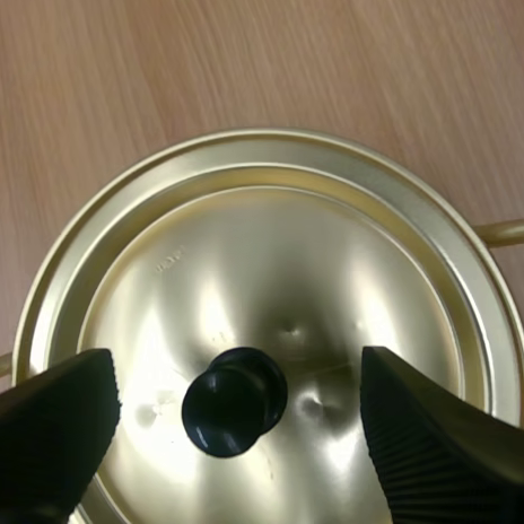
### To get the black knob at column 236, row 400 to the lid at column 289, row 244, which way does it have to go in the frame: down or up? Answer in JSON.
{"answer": "up"}

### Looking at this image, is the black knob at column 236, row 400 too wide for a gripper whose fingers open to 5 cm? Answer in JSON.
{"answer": false}

